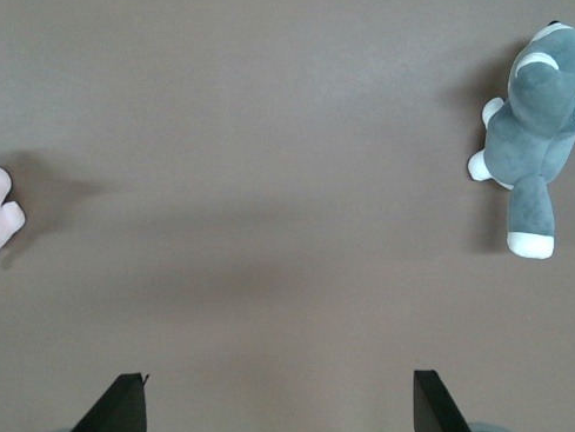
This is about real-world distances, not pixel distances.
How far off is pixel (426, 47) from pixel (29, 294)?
About 66.5 cm.
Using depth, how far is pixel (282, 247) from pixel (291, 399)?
About 24.1 cm.
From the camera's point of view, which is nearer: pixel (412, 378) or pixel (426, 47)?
Pixel (426, 47).
